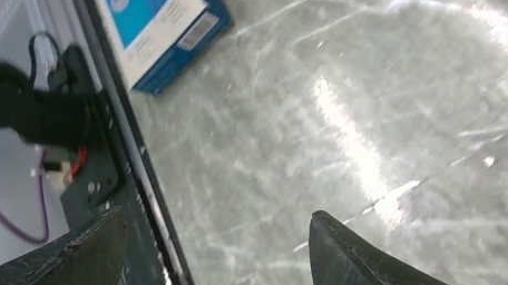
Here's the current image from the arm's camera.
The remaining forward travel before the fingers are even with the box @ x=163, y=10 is 10.8 inches.
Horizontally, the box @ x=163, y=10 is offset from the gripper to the left.
